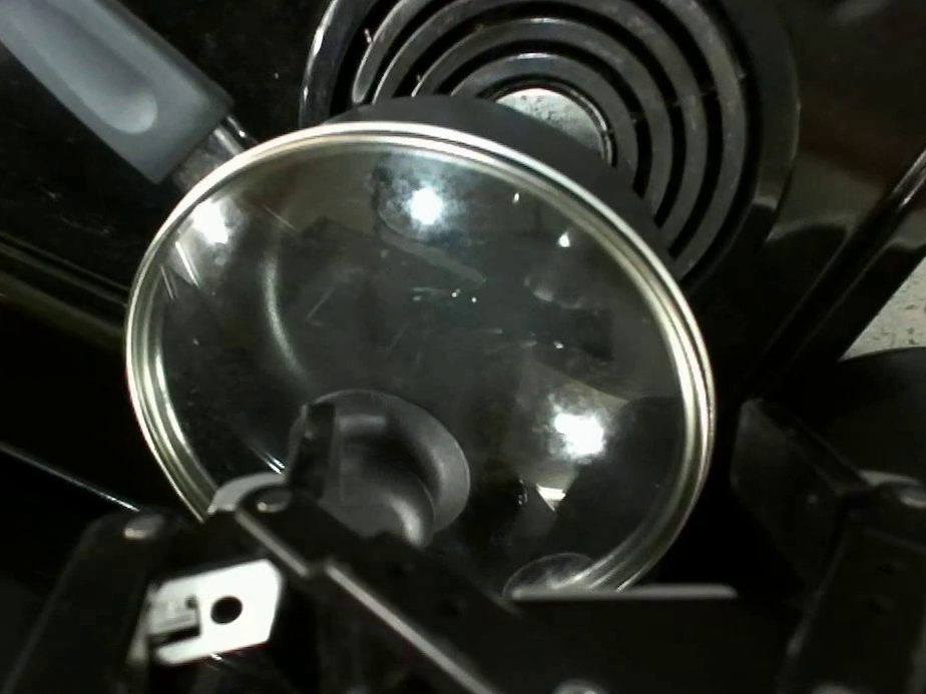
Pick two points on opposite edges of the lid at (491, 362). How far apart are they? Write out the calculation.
Real size ≈ 17.9 cm
Endpoints: (138, 276), (712, 417)
Apparent size = √((712 - 138)² + (417 - 276)²) = 591 px
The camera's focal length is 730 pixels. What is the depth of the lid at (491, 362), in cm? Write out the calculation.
Distance = focal length × real size / apparent size = 730 × 17.9 / 591 = 22.1 cm
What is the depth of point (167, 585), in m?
0.099
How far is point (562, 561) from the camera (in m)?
0.264
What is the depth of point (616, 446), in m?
0.242
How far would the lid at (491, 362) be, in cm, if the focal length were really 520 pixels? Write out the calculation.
Distance = focal length × real size / apparent size = 520 × 17.9 / 591 = 15.7 cm
